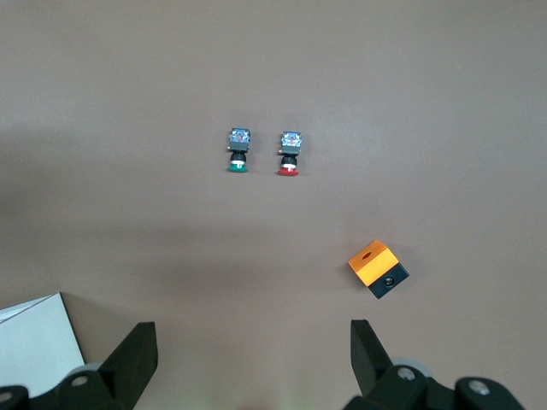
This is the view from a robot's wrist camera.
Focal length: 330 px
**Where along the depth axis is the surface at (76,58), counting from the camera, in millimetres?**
around 627 mm

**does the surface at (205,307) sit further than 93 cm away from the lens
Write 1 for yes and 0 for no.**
0

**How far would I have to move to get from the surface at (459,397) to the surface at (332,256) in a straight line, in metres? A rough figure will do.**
around 0.57 m

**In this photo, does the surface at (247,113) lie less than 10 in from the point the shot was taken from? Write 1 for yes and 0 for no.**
0

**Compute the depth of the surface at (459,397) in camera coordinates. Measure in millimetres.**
around 96 mm

